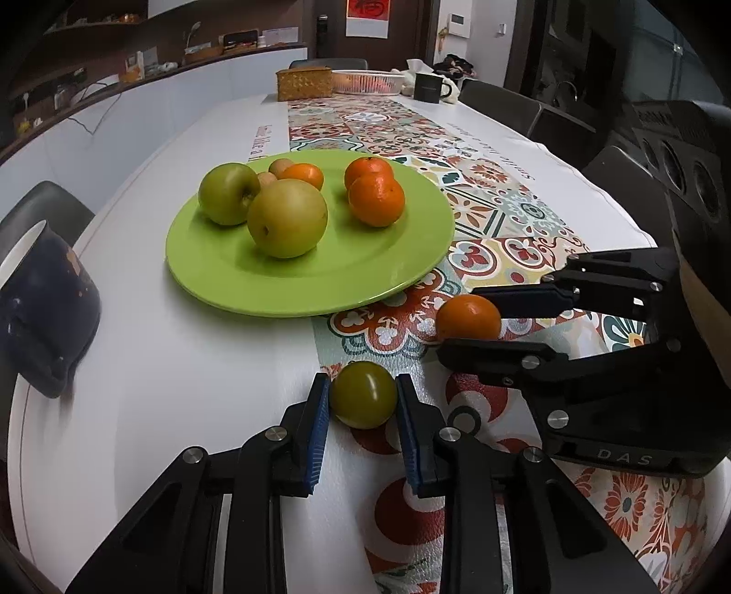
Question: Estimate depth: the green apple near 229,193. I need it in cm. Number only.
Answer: 16.8

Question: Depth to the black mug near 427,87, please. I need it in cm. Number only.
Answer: 62.9

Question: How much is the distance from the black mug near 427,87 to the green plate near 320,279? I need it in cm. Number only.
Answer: 83.5

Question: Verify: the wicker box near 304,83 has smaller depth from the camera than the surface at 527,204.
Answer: nope

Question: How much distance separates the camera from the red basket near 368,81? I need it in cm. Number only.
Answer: 63.7

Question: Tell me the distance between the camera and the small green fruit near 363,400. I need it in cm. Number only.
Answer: 10.3

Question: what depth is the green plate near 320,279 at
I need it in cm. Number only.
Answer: 15.3

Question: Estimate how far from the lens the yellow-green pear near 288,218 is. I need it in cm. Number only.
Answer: 14.5

